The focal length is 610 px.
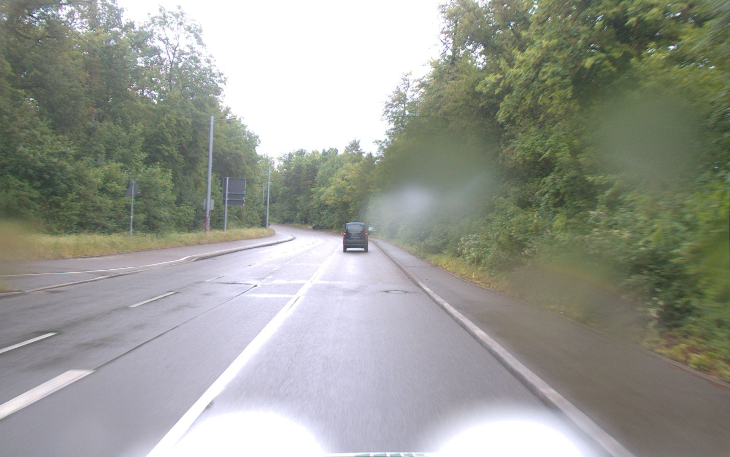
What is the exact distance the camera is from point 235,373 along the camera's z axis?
668 centimetres

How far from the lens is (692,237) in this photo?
8.22 m

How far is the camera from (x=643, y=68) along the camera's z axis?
12.4m

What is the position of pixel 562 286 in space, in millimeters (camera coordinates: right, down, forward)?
(3756, 1158, 12052)

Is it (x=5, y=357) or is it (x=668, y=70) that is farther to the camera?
(x=668, y=70)

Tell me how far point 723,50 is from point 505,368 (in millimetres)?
4120

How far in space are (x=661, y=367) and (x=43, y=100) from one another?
1308 inches

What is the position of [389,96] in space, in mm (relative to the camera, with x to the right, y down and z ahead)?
(993, -6427, 32200)

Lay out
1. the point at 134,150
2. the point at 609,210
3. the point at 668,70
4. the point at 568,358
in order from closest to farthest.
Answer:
the point at 568,358
the point at 609,210
the point at 668,70
the point at 134,150

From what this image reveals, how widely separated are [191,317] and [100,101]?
34.3 metres

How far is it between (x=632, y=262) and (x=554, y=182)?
798 centimetres

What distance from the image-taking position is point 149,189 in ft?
113

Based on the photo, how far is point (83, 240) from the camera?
79.0 ft

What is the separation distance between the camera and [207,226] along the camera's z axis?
45342mm

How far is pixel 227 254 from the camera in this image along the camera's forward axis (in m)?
34.3

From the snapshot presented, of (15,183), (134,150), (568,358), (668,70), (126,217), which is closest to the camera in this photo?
(568,358)

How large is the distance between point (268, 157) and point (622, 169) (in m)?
68.4

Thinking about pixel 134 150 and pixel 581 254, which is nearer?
pixel 581 254

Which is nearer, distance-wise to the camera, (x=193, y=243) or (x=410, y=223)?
(x=193, y=243)

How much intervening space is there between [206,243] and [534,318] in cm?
3419

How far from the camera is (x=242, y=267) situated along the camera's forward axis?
23.9 m

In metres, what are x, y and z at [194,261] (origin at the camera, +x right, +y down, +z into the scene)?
(-7.93, 1.54, 27.52)

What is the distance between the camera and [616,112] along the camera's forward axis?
1448cm
